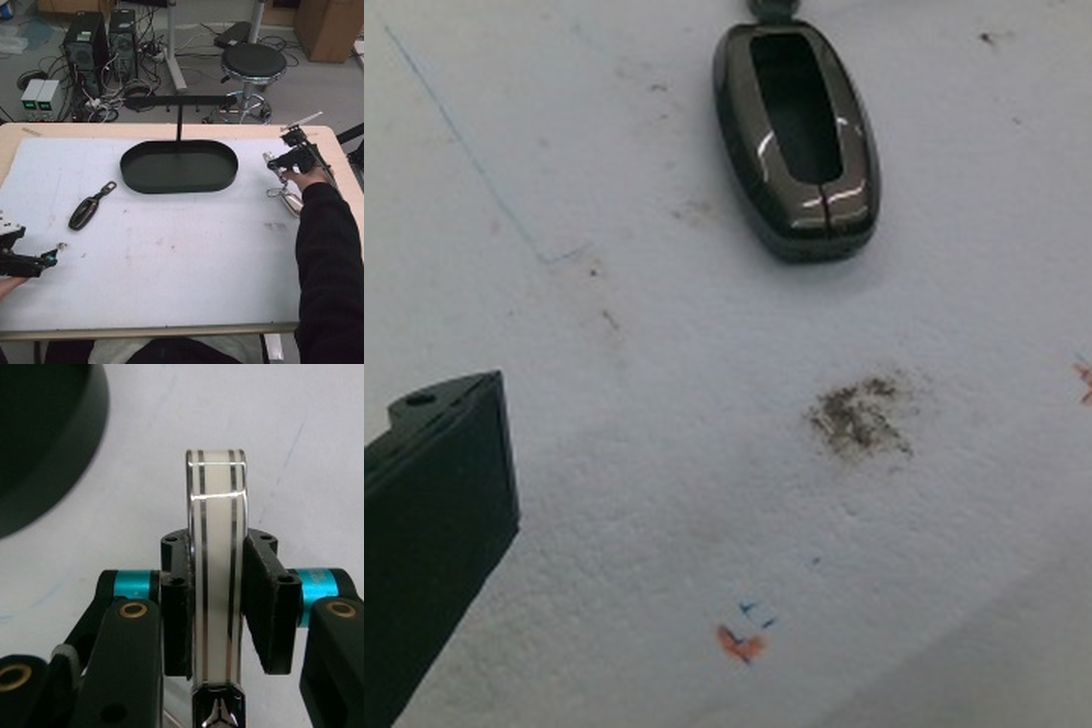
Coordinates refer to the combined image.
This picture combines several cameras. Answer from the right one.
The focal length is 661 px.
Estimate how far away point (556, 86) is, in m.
0.209
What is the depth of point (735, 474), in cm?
14.2
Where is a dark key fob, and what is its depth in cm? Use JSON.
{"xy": [799, 140], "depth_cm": 17.4}
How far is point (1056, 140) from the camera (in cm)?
20.1
